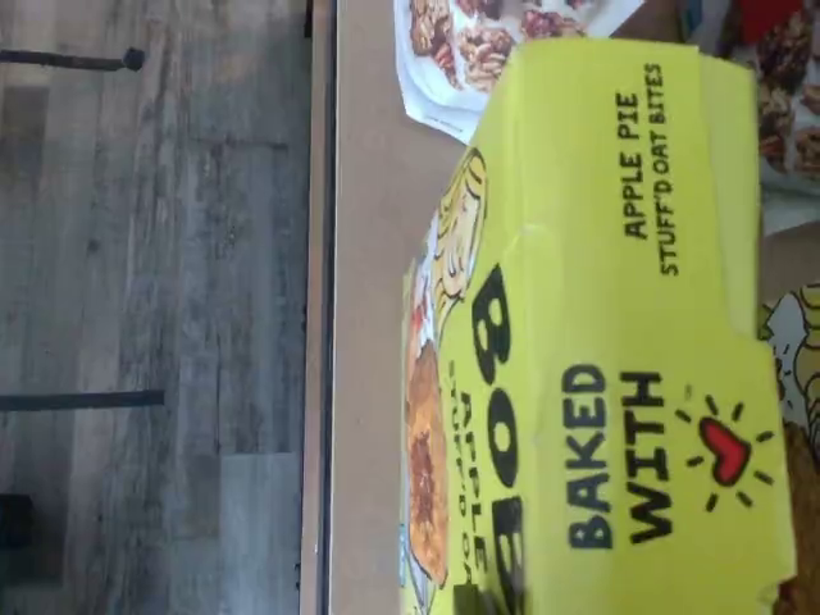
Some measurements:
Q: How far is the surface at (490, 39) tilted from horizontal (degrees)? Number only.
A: 82
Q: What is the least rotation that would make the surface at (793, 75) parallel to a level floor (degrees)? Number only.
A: 78
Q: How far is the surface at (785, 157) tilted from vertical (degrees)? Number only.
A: 4
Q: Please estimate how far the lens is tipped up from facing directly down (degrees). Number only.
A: 17
